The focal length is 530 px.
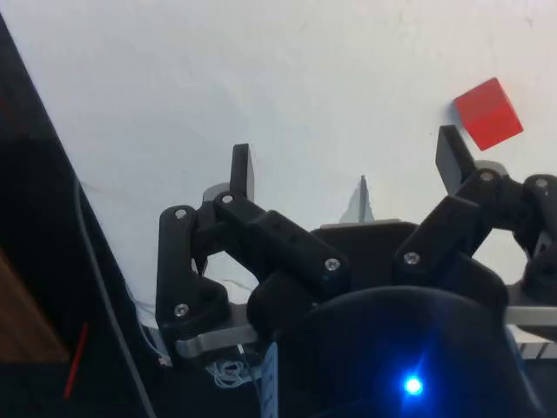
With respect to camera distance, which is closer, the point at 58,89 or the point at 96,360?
the point at 58,89

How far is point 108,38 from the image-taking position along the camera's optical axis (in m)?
0.566

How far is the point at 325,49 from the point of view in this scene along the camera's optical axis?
1.858 ft

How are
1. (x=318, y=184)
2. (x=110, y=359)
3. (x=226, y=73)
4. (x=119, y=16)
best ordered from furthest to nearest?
(x=110, y=359) > (x=318, y=184) > (x=226, y=73) > (x=119, y=16)

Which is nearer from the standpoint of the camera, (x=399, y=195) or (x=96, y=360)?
(x=399, y=195)

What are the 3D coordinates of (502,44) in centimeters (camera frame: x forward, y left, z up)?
(56.0, -23.3, 18.2)

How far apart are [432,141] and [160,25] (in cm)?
34.3

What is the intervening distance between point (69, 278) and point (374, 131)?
34.36 inches

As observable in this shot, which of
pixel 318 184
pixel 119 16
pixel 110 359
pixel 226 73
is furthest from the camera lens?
pixel 110 359

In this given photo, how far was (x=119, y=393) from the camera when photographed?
1.128 metres

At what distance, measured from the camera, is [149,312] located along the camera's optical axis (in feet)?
3.111

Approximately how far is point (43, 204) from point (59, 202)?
0.037 m

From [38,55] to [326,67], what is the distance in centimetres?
31.5

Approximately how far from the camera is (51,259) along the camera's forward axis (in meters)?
1.232

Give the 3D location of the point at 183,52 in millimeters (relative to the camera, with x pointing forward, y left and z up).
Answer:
(574, 105, 179)

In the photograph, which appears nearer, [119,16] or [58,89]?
[119,16]

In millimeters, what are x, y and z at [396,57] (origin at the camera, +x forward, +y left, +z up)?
(571, -125, 173)

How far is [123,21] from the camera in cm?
55.0

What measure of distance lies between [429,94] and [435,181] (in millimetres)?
138

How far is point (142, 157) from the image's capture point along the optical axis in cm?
68.2

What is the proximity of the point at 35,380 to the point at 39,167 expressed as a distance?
0.488 m

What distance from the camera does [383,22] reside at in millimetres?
544

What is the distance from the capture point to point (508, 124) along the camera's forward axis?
572 mm
